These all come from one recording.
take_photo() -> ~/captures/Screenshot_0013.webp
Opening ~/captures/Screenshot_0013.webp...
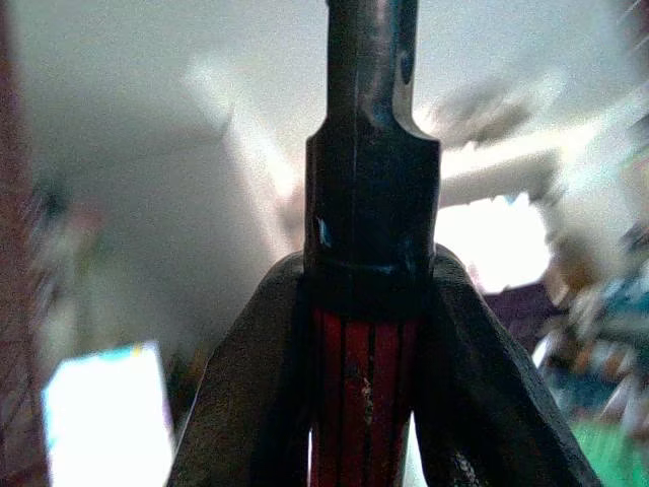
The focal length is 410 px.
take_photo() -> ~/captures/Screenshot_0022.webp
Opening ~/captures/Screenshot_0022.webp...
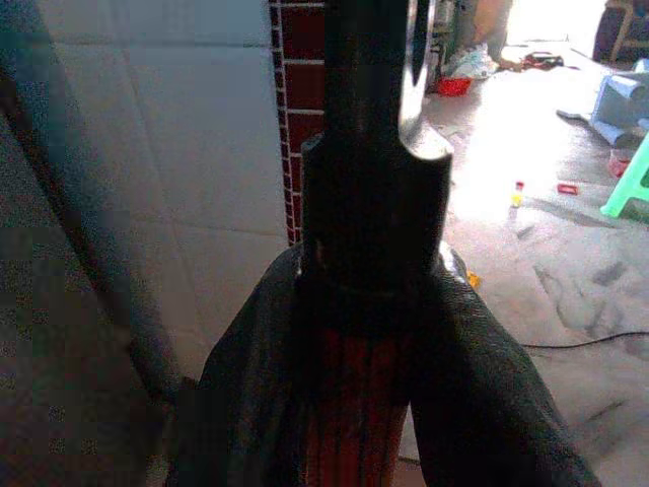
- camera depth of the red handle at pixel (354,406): 79 millimeters.
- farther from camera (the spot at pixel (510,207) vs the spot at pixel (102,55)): The spot at pixel (510,207).
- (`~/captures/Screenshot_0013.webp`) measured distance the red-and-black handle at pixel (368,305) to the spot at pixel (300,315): 12 millimeters.
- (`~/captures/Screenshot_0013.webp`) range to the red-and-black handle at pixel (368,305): 66 millimeters.
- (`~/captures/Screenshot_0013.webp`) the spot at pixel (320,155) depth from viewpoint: 66 millimeters.
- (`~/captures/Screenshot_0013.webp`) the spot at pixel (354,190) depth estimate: 63 millimeters.
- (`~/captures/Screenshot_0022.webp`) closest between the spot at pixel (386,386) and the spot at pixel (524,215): The spot at pixel (386,386).
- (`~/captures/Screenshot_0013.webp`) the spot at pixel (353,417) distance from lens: 73 millimeters.
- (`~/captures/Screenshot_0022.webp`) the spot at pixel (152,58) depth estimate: 458 millimeters.
